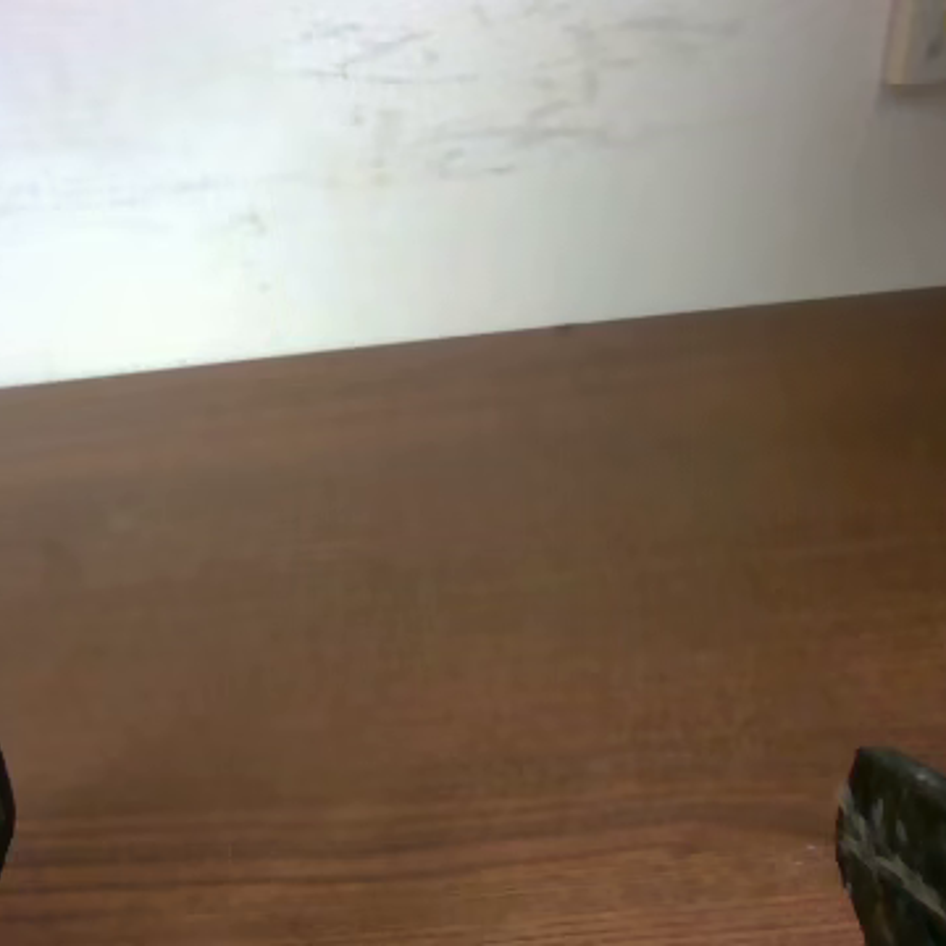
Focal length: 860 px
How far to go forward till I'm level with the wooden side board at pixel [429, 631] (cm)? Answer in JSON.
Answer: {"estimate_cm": 22}
